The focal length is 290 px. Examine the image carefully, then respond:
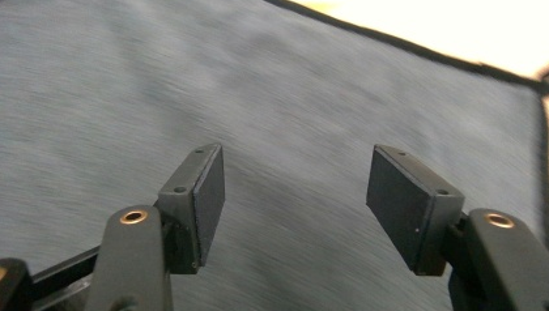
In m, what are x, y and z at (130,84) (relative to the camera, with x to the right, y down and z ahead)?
(-0.089, -0.044, 0.174)

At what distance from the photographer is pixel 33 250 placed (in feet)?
0.389

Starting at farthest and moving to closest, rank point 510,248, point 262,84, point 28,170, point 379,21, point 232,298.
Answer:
point 379,21 → point 262,84 → point 28,170 → point 232,298 → point 510,248

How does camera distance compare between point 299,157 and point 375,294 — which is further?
point 299,157

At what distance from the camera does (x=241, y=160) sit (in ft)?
0.495

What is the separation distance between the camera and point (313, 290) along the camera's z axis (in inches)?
4.67

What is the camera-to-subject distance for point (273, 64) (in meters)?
0.194

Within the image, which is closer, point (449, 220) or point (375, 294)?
point (449, 220)

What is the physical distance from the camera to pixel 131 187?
0.137 meters

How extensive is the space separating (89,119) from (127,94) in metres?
0.025

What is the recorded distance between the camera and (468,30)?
0.239 meters

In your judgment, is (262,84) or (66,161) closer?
(66,161)

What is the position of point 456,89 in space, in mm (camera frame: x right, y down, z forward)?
(126, -46, 196)

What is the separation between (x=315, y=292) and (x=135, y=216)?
0.083 meters

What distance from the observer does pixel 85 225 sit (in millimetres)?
126

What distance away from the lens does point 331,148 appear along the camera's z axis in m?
0.159

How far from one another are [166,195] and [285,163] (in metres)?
0.089

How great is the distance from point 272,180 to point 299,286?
0.168 feet

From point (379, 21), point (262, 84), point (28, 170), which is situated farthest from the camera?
point (379, 21)

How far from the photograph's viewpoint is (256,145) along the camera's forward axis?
156 millimetres

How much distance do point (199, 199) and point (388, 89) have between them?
16.1 centimetres

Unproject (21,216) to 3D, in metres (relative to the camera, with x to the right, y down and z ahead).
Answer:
(-0.113, 0.027, 0.126)

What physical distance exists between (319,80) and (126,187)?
0.132 m
